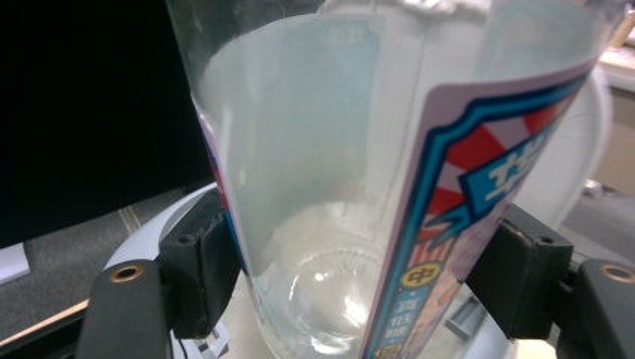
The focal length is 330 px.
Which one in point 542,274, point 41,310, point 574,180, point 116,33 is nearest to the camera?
point 542,274

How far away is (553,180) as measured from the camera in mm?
132

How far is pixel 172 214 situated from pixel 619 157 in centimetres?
154.3

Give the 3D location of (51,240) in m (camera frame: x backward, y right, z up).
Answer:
(-1.336, -1.098, -0.252)

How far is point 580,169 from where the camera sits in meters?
0.12

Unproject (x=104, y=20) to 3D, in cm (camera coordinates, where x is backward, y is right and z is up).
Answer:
(-58.2, -38.4, 28.7)

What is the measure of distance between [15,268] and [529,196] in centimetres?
164.7

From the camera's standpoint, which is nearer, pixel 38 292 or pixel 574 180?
pixel 574 180

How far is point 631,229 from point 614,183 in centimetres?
51.9

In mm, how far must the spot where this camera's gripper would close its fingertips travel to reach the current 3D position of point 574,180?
92

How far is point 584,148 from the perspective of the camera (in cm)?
12.0

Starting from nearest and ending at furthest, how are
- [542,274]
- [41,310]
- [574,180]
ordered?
[542,274] < [574,180] < [41,310]

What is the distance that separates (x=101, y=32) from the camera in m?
0.60

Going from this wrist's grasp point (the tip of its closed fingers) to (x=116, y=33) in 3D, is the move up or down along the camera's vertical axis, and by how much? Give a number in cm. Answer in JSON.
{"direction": "up", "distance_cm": 27.8}

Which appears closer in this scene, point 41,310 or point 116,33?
point 116,33

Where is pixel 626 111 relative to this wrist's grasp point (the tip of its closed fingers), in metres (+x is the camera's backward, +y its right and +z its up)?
(-1.010, 1.065, 0.242)

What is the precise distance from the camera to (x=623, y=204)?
1.67 m

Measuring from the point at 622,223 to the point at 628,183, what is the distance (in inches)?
20.73

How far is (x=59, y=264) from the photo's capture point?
4.084 feet

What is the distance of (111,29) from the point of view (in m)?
0.59

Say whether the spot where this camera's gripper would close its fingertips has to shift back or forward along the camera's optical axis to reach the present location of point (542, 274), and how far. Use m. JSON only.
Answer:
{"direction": "back", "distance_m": 0.044}

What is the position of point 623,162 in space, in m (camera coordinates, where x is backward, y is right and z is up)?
(-1.175, 1.114, 0.062)

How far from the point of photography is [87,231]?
54.47 inches

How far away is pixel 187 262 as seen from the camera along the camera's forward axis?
6.8 cm

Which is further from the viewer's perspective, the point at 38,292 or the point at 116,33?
the point at 38,292

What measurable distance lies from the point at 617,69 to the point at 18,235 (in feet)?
6.71
